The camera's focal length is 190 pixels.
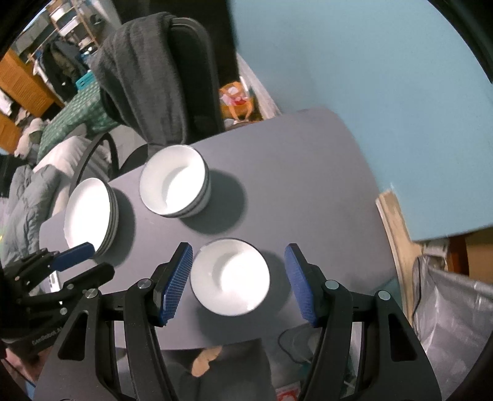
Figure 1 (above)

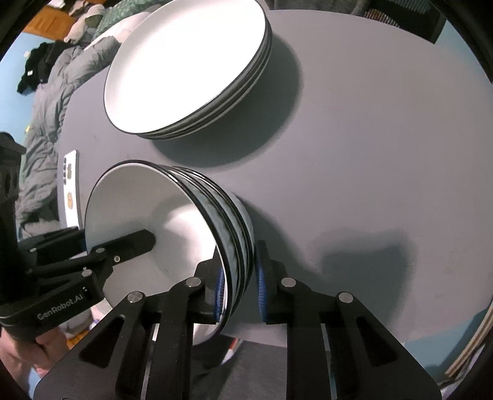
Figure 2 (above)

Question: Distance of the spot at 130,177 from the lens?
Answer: 9.5 cm

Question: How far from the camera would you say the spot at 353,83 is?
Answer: 12.2 cm

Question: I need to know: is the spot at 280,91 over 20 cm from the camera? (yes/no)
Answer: no

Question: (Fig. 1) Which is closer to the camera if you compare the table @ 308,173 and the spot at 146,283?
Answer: the spot at 146,283

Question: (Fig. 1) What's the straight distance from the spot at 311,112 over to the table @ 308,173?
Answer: 14.3 cm

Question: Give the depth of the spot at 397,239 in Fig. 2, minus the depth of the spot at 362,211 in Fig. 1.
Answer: -16.6 cm

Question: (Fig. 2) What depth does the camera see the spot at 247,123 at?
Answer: 15.4 cm

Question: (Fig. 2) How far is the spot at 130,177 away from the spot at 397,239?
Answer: 20.8 cm

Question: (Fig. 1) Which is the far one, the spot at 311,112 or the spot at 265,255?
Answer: the spot at 311,112

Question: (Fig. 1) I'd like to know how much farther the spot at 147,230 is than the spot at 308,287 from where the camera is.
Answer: 24.8 cm

